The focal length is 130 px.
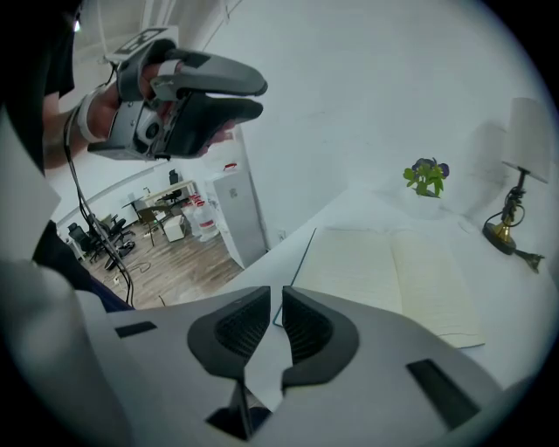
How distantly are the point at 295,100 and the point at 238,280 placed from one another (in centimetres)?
72.0

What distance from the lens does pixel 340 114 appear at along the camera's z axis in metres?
0.394

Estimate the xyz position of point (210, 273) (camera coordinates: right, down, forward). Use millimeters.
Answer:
(-742, 564, 1286)

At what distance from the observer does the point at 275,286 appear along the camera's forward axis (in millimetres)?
200

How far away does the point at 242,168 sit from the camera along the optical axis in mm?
951

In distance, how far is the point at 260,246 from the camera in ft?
4.092

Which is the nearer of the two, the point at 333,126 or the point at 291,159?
the point at 333,126

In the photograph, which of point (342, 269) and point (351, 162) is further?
point (351, 162)

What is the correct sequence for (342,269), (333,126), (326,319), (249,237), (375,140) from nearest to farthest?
(326,319) < (342,269) < (375,140) < (333,126) < (249,237)

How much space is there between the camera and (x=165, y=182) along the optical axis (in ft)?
11.702

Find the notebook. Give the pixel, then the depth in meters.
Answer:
[393, 278], 0.158 meters

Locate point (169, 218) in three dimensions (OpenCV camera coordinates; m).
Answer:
(-2.252, -0.063, 2.237)

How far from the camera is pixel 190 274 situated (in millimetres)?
1303

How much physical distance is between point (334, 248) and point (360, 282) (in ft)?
0.278

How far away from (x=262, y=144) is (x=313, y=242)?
72.2cm

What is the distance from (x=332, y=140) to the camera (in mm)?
468

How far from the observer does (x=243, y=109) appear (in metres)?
0.116

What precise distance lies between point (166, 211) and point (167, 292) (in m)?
1.955
